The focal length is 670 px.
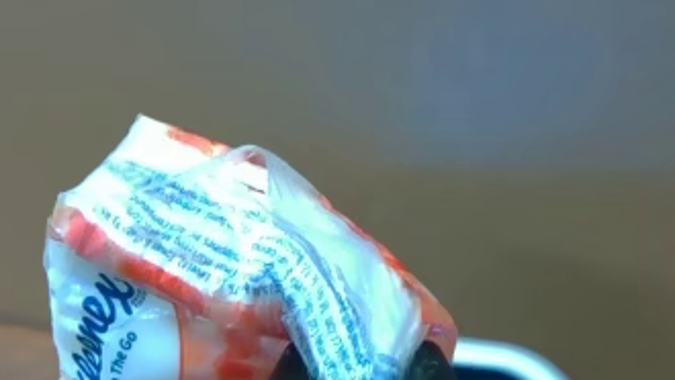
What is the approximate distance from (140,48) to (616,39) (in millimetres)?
146

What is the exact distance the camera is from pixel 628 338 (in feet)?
0.721

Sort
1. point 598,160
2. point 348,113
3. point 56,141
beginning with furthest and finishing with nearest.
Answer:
point 56,141, point 348,113, point 598,160

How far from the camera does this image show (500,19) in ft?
0.555

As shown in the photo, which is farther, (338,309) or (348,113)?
(348,113)

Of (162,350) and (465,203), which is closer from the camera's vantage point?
(162,350)

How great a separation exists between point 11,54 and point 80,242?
0.596 ft

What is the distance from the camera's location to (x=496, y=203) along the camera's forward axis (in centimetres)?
20.5

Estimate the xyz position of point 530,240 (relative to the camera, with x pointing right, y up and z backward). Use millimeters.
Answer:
(61, -16, -209)

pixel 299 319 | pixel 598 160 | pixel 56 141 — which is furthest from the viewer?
pixel 56 141

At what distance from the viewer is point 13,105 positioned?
25.6 cm

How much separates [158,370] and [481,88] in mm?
122

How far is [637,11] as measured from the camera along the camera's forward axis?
0.155 meters

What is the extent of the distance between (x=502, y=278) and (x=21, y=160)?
194 millimetres

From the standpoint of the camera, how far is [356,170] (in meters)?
0.216

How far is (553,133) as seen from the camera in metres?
0.184

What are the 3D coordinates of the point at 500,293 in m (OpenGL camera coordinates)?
(0.056, -0.035, -0.228)

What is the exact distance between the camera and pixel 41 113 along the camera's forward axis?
9.93 inches

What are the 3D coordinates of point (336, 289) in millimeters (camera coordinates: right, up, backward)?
(0, -12, -82)

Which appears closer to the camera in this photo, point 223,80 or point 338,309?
point 338,309

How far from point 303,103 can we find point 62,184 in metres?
0.124

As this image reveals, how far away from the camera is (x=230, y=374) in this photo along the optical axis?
92 mm

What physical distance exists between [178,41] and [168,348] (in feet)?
0.454
